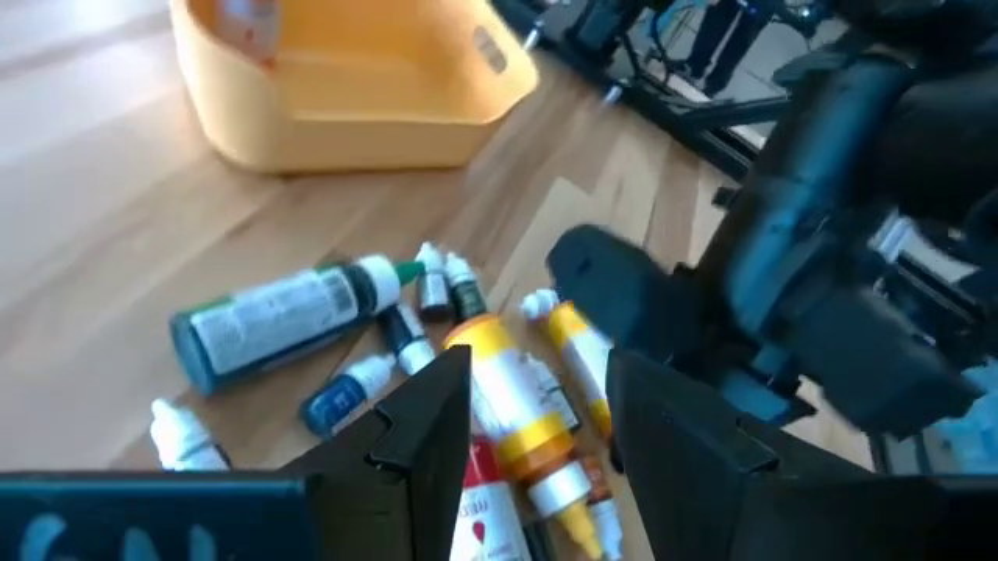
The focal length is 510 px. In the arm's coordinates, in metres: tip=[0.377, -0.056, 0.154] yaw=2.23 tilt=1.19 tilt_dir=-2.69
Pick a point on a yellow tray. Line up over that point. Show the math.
Yellow tray: pixel (396, 80)
Going straight down, the gripper lands: below the picture
Gap right in the picture ≈ -0.049 m
Gap up in the picture ≈ 0.340 m
Picture right, in the arm's axes = (cos(yaw), sin(yaw)) = (cos(2.23), sin(2.23)) = (-0.612, 0.790)
Picture up, in the arm's axes = (-sin(yaw), cos(yaw)) = (-0.790, -0.612)
Move = gap right × picture right + gap up × picture up = -0.049 × (-0.612, 0.790) + 0.340 × (-0.790, -0.612) = (-0.239, -0.247) m
Target = tip + move = (0.377, -0.056) + (-0.239, -0.247) = (0.138, -0.303) m
Length of the move = √((-0.239)² + (-0.247)²) = 0.344 m
Already lined up (within 0.02 m)? 0.344 ≥ 0.02, so no
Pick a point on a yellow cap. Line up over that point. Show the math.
Yellow cap: pixel (573, 516)
Going straight down, the gripper lands: below the picture
Gap right in the picture ≈ 0.085 m
Gap up in the picture ≈ 0.024 m
Picture right, in the arm's axes = (cos(yaw), sin(yaw)) = (cos(2.23), sin(2.23)) = (-0.612, 0.790)
Picture up, in the arm's axes = (-sin(yaw), cos(yaw)) = (-0.790, -0.612)
Move = gap right × picture right + gap up × picture up = 0.085 × (-0.612, 0.790) + 0.024 × (-0.790, -0.612) = (-0.071, 0.052) m
Target = tip + move = (0.377, -0.056) + (-0.071, 0.052) = (0.306, -0.004) m
Length of the move = √((-0.071)² + 0.052²) = 0.088 m
Already lined up (within 0.02 m)? 0.088 ≥ 0.02, so no
